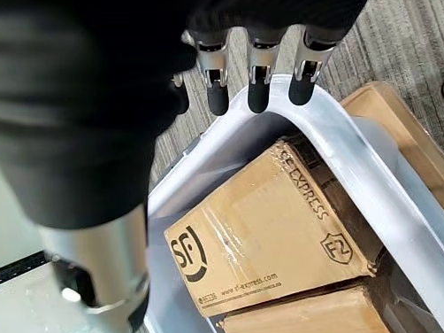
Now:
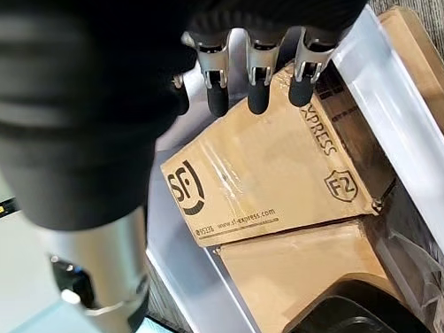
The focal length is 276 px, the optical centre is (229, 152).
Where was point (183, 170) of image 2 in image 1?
[186, 235]
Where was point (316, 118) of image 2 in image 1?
[306, 186]
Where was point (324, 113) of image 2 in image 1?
[313, 181]
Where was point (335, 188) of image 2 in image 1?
[331, 250]
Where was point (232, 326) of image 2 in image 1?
out of view
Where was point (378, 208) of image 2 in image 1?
[374, 269]
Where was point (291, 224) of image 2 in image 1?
[294, 288]
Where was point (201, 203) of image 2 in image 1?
[203, 269]
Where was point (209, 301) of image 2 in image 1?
out of view
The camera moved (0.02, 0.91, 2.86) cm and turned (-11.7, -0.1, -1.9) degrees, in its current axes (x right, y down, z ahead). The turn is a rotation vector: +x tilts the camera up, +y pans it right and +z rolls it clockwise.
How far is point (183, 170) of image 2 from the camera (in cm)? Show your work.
Same point in image 1: (186, 235)
Lens distortion: small
Without the rotation = (186, 235) rotated by (11.7, 0.1, 1.9) degrees = (186, 175)
Parallax in y = 175 − 170 = 5 px, too small to triangulate
Depth by eye ≈ 38.4 cm
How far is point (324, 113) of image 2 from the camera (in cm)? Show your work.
Same point in image 1: (313, 181)
Lens distortion: small
Without the rotation = (313, 181) rotated by (11.7, 0.1, 1.9) degrees = (313, 127)
Parallax in y = 127 − 113 = 14 px
Pixels from centre = 127 − 152 = -25 px
Depth = (focal length × move down − pixels from centre × move ahead) / parallax = (276 × 0.91 − (-25) × 2.86) / 14 = (251.16 − (-71.5)) / 14 = 322.66 / 14 = 23.0 cm
